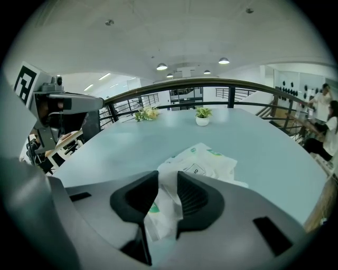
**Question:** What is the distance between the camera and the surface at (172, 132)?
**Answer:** 0.35 meters.

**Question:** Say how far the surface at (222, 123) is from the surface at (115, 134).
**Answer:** 0.60 meters.

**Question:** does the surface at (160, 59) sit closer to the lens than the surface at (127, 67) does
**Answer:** No.

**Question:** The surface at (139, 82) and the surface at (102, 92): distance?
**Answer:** 2.98 meters.

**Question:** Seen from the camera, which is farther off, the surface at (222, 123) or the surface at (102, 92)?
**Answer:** The surface at (102, 92).

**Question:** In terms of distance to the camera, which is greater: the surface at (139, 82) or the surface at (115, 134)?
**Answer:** The surface at (139, 82).

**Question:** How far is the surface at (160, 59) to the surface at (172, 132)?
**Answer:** 5.76 meters.

